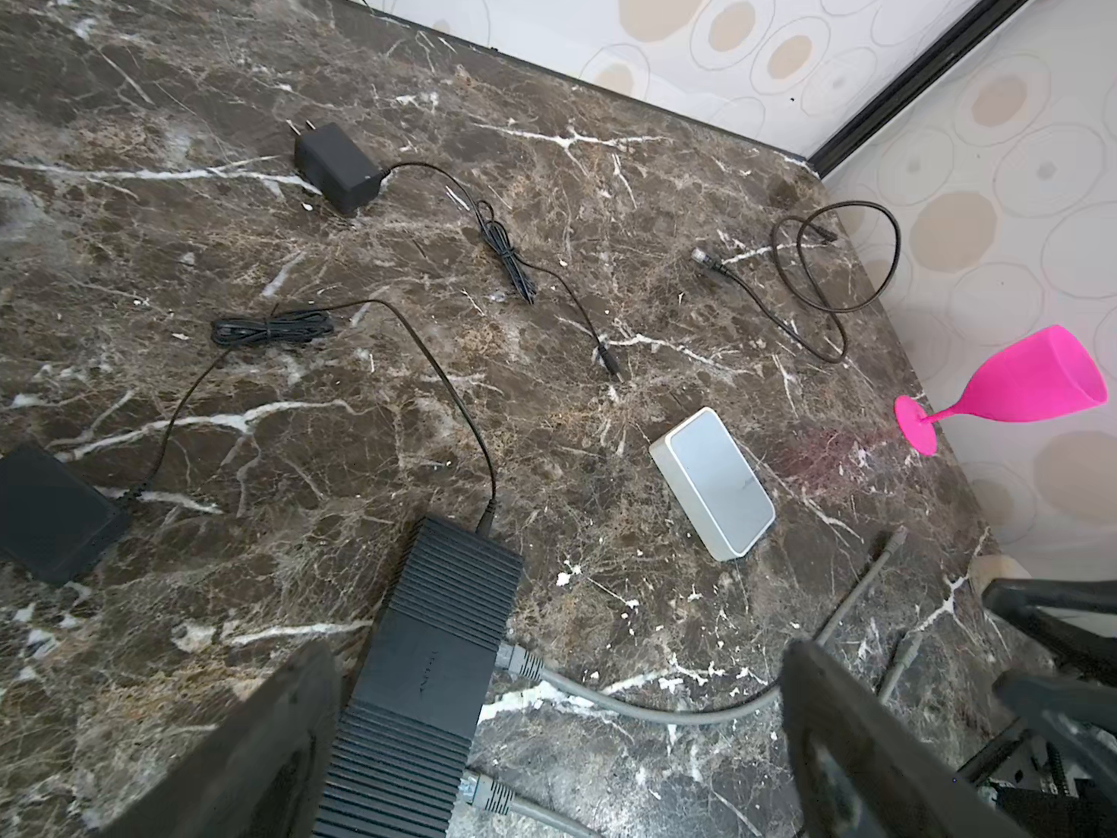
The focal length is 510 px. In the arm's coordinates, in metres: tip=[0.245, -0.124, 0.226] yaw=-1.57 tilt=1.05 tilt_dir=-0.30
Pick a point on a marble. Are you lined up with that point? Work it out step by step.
Marble: pixel (77, 76)
Going straight down, the gripper lands at: (367, 687)
Error right in the picture ≈ -0.228 m
Error up in the picture ≈ 0.315 m
Picture right, in the arm's axes = (cos(yaw), sin(yaw)) = (cos(-1.57), sin(-1.57)) = (0.001, -1.000)
Picture up, in the arm's axes = (-sin(yaw), cos(yaw)) = (1.000, 0.001)
Move = error right × picture right + error up × picture up = -0.228 × (0.001, -1.000) + 0.315 × (1.000, 0.001) = (0.315, 0.228) m
Target = tip + move = (0.245, -0.124) + (0.315, 0.228) = (0.560, 0.104) m
Length of the move = √(0.315² + 0.228²) = 0.389 m
Lined up (within 0.02 m)? 0.389 ≥ 0.02, so no
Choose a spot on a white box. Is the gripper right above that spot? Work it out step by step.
White box: pixel (699, 460)
Going straight down, the gripper lands at: (367, 687)
Error right in the picture ≈ 0.232 m
Error up in the picture ≈ 0.149 m
Picture right, in the arm's axes = (cos(yaw), sin(yaw)) = (cos(-1.57), sin(-1.57)) = (0.001, -1.000)
Picture up, in the arm's axes = (-sin(yaw), cos(yaw)) = (1.000, 0.001)
Move = error right × picture right + error up × picture up = 0.232 × (0.001, -1.000) + 0.149 × (1.000, 0.001) = (0.149, -0.232) m
Target = tip + move = (0.245, -0.124) + (0.149, -0.232) = (0.394, -0.356) m
Length of the move = √(0.149² + (-0.232)²) = 0.276 m
Lined up (within 0.02 m)? 0.276 ≥ 0.02, so no
